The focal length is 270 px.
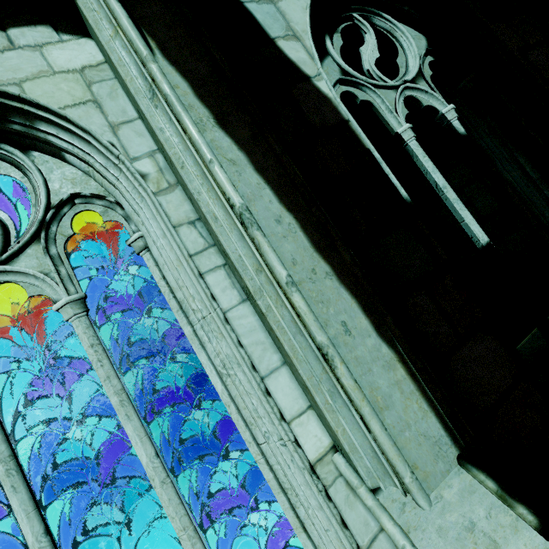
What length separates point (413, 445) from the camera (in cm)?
180

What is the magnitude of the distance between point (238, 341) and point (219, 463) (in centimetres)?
918

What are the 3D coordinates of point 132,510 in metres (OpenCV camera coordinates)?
(-2.27, 3.78, 4.39)

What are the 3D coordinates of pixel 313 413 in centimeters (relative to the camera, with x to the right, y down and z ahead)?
(31, 109, 216)

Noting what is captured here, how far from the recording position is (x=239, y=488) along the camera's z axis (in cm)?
903

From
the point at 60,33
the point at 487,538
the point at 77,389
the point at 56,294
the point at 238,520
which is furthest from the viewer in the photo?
the point at 238,520

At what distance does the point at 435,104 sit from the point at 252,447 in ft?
14.8

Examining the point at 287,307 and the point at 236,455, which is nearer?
the point at 287,307

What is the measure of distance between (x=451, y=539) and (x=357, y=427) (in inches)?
27.9

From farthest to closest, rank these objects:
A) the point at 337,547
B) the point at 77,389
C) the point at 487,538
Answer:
1. the point at 77,389
2. the point at 337,547
3. the point at 487,538

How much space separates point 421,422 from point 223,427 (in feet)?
29.8

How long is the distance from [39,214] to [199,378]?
27.4 feet

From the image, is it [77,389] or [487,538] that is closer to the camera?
[487,538]

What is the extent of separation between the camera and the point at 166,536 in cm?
762

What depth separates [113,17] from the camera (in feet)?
7.53

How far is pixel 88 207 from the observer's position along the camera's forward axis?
8.58ft

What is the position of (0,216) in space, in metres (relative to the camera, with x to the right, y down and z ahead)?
(-2.44, -0.52, 2.45)

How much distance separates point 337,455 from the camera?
206 cm

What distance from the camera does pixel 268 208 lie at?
2.04m

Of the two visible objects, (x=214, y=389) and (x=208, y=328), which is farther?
(x=214, y=389)

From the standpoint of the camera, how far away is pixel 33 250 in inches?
94.4

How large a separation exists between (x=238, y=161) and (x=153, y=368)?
13.4 metres

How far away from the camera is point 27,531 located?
75.9 inches
